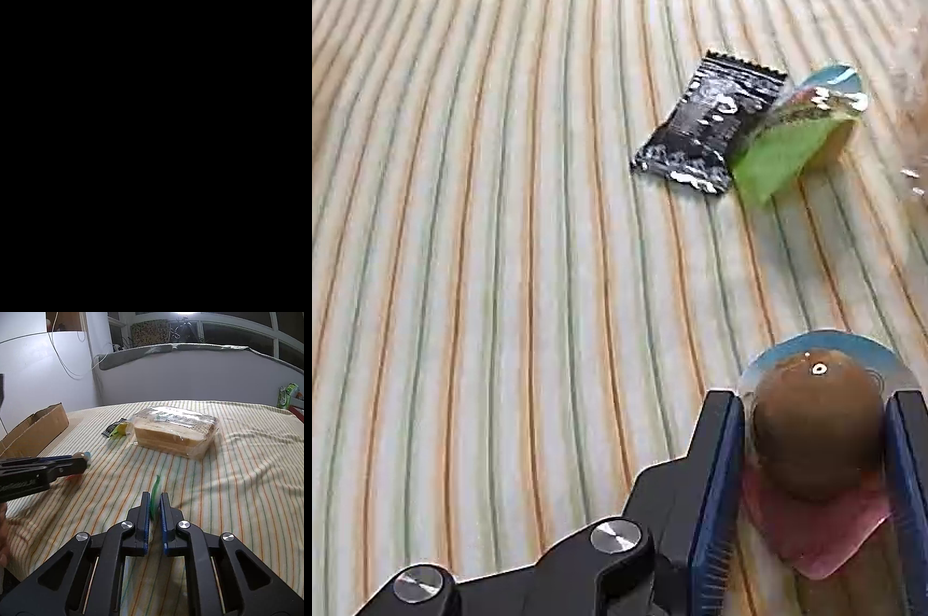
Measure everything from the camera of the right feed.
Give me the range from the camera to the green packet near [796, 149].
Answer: Looks like 16.2 cm.
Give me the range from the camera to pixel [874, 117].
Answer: Looks like 19.1 cm.
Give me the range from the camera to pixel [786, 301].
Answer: Looks like 15.4 cm.
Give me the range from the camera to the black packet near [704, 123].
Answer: Looks like 18.1 cm.
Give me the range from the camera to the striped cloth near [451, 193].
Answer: Looks like 18.0 cm.
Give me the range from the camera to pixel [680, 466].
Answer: Looks like 10.3 cm.
